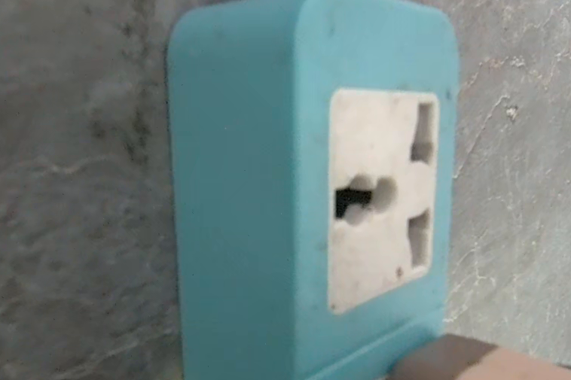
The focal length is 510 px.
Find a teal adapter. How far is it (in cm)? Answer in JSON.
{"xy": [309, 77], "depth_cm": 7.2}
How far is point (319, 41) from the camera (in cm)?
7.2
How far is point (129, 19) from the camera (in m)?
0.084
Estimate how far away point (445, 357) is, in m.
0.097
